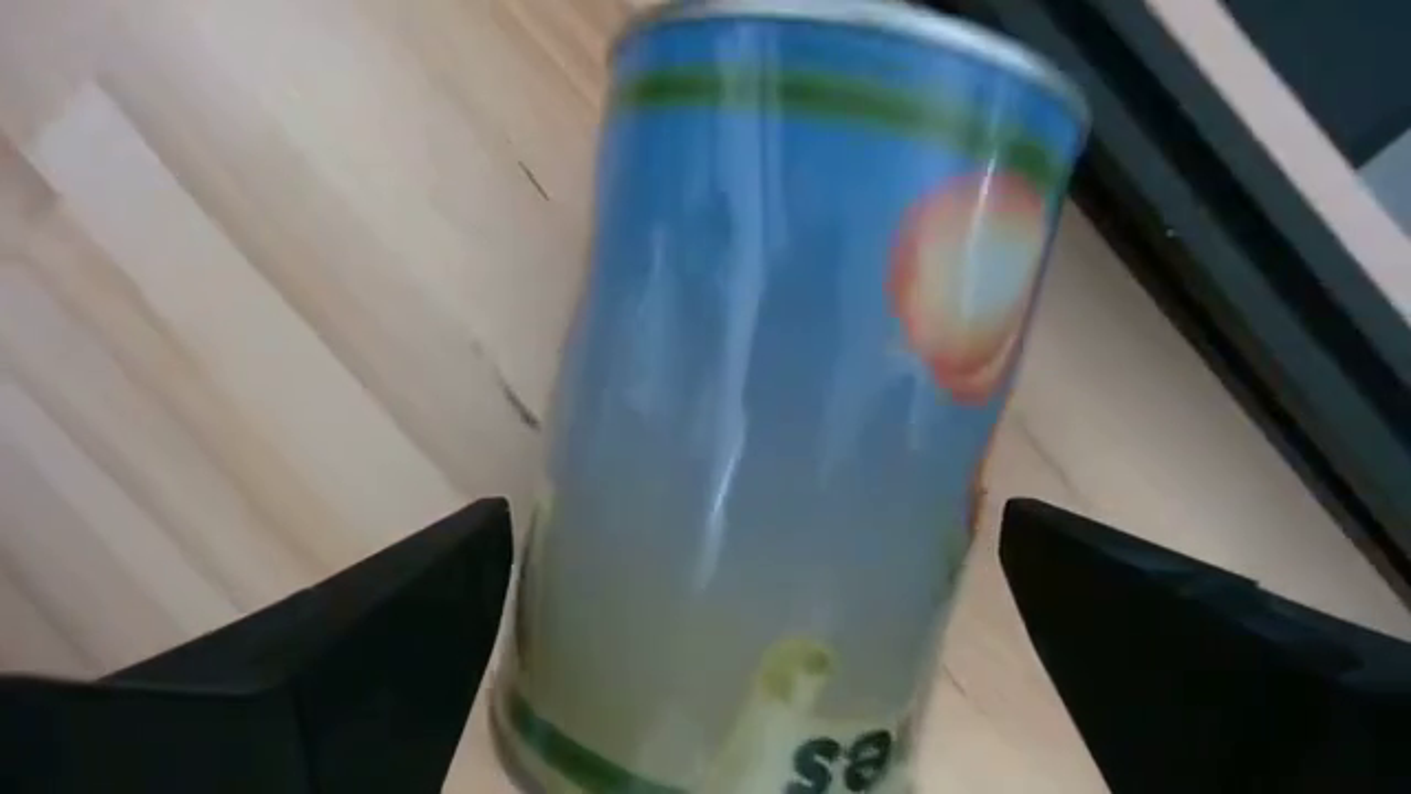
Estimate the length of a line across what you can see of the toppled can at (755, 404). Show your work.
Physical span ≈ 5.3 cm
Edges: (560, 369), (985, 447)
Span in the image = √((985 − 560)² + (447 − 369)²) = 432 px
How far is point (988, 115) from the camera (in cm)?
7.6
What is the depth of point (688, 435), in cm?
7.8
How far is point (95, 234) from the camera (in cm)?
15.6
